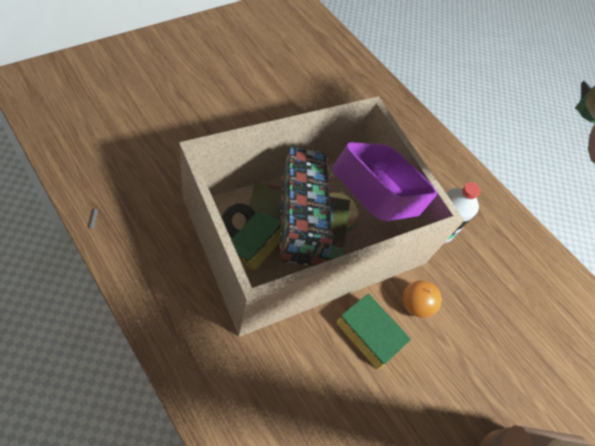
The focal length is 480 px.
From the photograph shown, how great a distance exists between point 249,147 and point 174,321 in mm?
334

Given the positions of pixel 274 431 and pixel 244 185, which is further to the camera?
pixel 244 185

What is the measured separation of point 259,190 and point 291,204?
0.19m

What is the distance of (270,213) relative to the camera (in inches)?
36.02

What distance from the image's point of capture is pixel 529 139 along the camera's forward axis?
90.89 inches

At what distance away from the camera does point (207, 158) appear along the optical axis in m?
0.85

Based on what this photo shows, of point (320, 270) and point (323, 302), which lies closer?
point (320, 270)

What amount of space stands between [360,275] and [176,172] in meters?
0.43

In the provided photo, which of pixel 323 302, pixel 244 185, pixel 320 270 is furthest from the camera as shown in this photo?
pixel 244 185

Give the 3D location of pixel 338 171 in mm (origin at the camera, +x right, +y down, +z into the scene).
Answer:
(69, -86, 797)

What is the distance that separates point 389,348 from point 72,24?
3.142ft

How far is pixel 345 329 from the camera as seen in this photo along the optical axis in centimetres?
84.6

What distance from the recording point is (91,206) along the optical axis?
0.90 meters

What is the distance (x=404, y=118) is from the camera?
1164 millimetres

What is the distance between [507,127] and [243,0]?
1.56 m

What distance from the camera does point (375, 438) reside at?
77.4 cm

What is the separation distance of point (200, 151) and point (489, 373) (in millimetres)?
649

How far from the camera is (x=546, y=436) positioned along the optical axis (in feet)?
2.24

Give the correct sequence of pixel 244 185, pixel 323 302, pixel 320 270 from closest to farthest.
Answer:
pixel 320 270, pixel 323 302, pixel 244 185

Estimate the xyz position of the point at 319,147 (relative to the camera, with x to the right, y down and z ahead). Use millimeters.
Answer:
(45, -154, 975)

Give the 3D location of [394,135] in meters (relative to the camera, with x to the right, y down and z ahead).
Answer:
(0.184, -0.166, 0.905)

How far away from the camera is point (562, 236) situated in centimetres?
203.4
